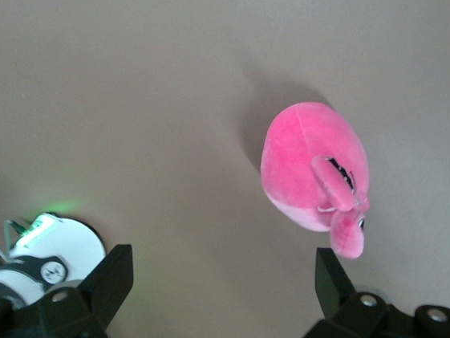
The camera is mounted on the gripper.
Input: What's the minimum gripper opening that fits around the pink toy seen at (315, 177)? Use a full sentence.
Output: Edge to edge, the pink toy seen at (315, 177) spans 14.1 centimetres.
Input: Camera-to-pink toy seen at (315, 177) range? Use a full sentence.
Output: Along the camera's viewing axis, the pink toy seen at (315, 177) is 34.4 centimetres out.
